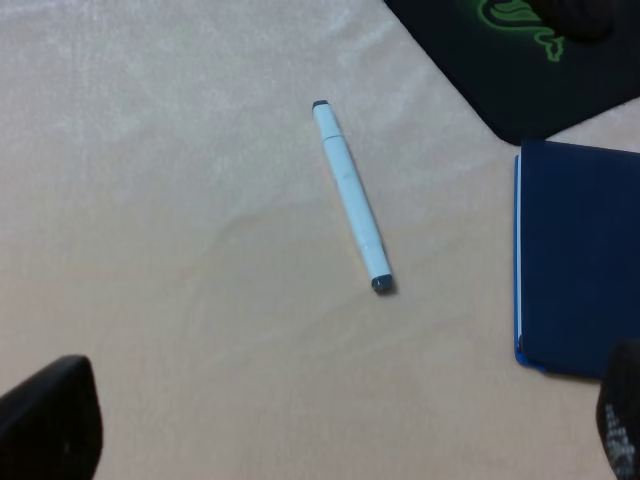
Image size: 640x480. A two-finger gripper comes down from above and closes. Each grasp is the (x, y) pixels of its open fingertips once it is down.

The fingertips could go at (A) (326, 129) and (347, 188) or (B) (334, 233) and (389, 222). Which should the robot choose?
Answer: B

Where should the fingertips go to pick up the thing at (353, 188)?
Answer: [[321, 194], [374, 183]]

